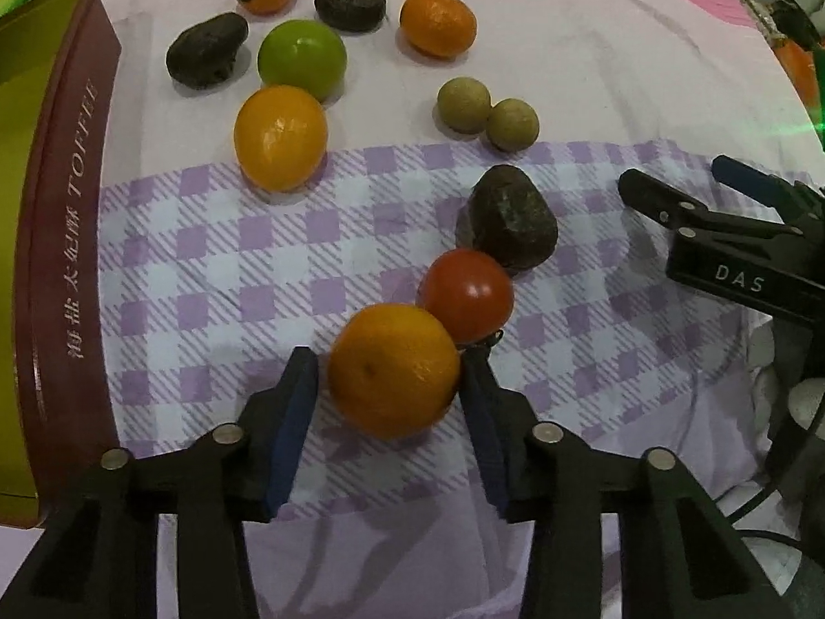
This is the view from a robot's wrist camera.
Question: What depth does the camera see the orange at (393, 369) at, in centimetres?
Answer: 10.1

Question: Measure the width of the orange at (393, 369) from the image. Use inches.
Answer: 1.5

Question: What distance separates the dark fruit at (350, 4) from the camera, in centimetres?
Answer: 16.7

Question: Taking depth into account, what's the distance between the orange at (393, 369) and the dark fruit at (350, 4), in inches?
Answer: 6.6

